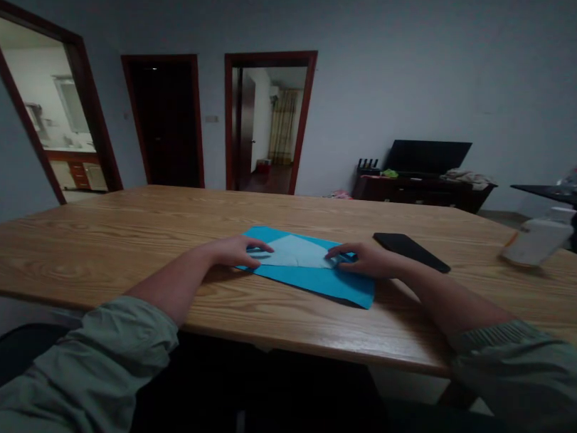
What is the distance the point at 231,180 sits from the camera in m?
2.727

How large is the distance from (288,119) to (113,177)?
15.477 feet

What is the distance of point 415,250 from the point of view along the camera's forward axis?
0.523 meters

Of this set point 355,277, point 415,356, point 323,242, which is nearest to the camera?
point 415,356

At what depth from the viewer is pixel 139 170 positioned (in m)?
2.569

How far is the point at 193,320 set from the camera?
0.922ft

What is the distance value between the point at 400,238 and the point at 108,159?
8.897ft

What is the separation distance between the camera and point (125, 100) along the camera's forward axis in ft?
6.803

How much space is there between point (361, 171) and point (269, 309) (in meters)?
2.440

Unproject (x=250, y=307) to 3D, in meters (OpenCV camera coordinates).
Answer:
(-0.056, 0.174, 0.314)

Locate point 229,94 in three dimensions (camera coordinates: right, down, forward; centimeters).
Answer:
(-58.4, -159.2, 211.7)

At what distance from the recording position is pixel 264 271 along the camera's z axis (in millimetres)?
400

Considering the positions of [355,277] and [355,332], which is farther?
[355,277]

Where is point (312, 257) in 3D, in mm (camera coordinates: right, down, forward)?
(44, 107, 455)

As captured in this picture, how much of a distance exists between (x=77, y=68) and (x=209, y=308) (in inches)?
107.04

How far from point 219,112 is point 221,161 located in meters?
0.651

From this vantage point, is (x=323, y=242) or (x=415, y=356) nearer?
(x=415, y=356)

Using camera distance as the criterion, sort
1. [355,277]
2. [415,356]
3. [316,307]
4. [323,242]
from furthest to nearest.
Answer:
[323,242] → [355,277] → [316,307] → [415,356]

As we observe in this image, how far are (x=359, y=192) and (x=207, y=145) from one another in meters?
1.784

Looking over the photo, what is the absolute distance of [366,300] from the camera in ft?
1.166

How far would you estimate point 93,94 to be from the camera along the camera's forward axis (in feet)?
5.627

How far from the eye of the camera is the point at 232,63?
2.026 metres
